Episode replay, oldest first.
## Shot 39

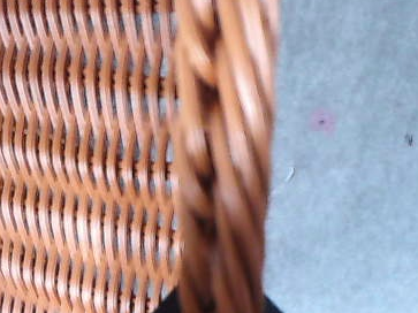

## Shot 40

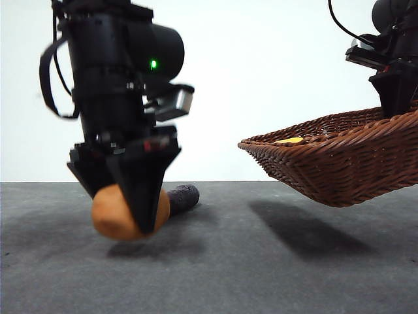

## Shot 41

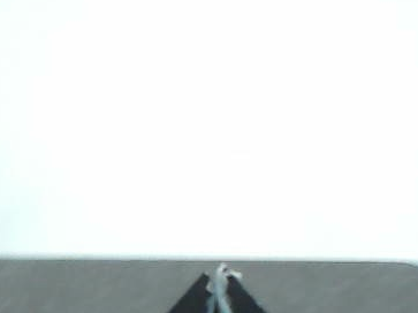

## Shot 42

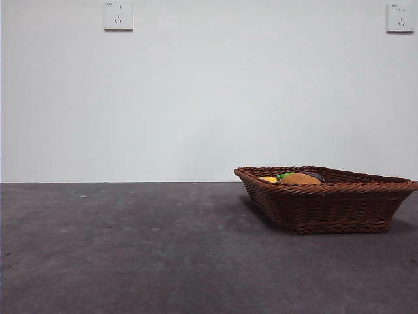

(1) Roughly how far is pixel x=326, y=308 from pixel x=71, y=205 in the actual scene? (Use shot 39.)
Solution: 5.4 inches
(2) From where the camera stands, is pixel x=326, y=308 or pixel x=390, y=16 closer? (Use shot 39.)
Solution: Pretty sure it's pixel x=390, y=16.
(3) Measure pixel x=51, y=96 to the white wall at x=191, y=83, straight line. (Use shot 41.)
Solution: Estimated: 7.3 inches.
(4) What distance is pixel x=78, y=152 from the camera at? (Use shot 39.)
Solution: It's 6.8 inches away.
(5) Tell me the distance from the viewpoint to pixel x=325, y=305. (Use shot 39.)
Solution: 9.7 inches.
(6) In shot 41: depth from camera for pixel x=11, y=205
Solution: Roughly 29.7 inches.
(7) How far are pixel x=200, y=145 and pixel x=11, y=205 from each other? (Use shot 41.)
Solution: 11.3 inches
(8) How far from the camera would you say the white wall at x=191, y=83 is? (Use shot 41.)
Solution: Roughly 27.5 inches.
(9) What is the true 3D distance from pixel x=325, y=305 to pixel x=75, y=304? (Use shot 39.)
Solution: Approximately 4.8 inches.
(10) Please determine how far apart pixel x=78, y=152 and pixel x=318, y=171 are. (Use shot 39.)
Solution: About 4.3 inches.
